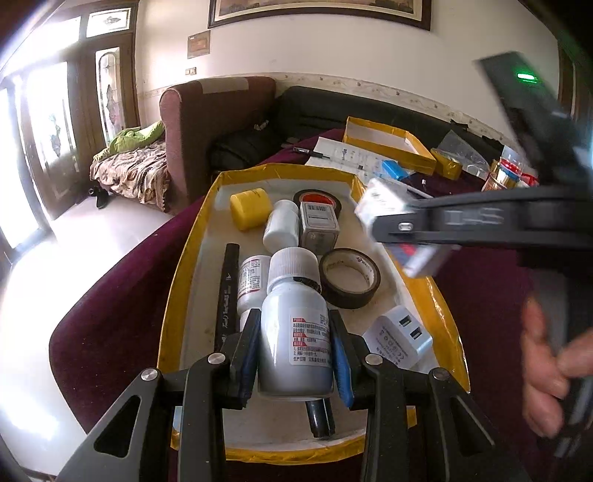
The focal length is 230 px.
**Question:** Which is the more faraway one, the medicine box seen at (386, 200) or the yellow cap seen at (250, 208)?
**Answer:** The yellow cap.

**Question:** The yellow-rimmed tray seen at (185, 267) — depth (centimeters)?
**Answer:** 16.0 centimeters.

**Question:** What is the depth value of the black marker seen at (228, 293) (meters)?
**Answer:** 0.162 meters.

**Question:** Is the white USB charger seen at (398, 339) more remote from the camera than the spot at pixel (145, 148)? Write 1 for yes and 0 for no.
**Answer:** 0

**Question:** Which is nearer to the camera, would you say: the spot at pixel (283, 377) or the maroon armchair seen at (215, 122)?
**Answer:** The spot at pixel (283, 377).

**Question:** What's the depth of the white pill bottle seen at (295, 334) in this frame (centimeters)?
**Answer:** 9.0 centimeters.

